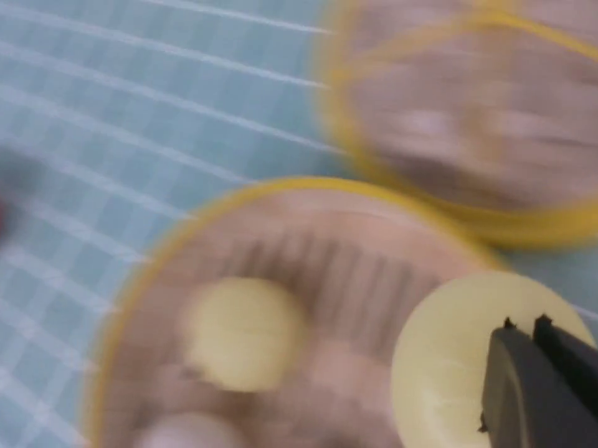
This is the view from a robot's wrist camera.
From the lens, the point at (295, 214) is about 303 mm away.
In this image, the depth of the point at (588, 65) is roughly 277 mm.
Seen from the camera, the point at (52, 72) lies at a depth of 485 mm.
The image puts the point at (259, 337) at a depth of 261 mm.
